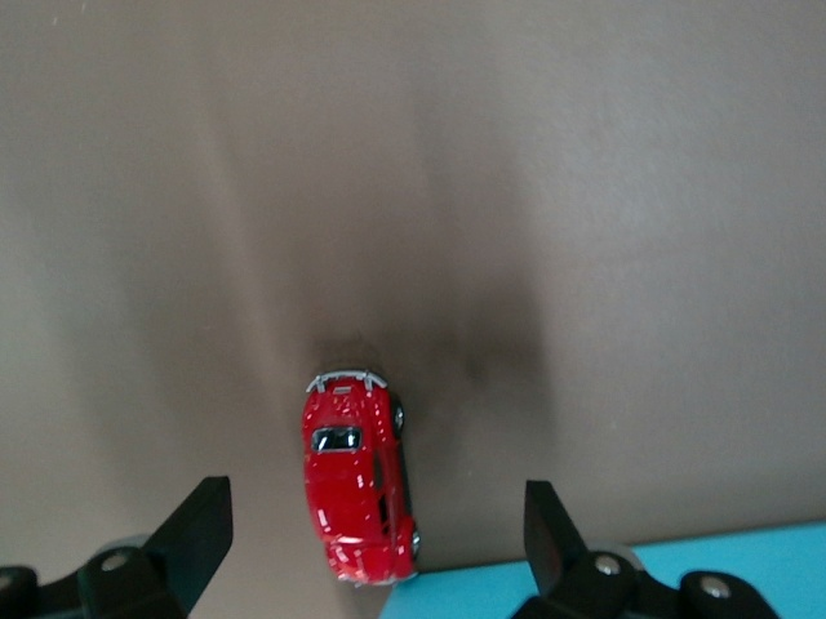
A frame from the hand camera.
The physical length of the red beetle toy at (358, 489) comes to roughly 10.8 centimetres.
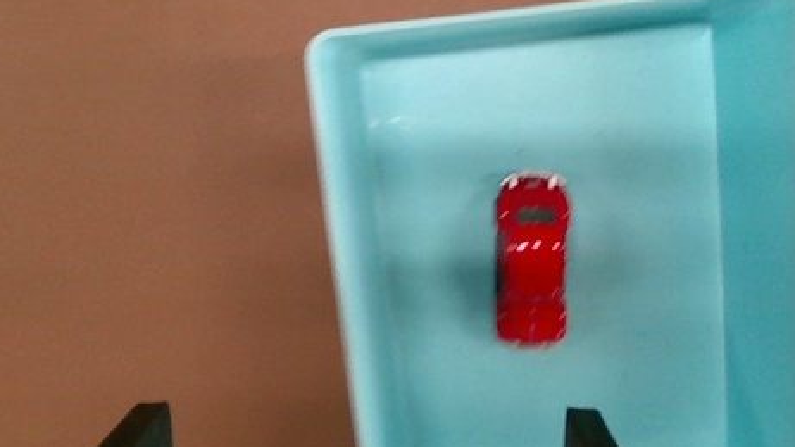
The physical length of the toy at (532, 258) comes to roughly 10.8 centimetres.
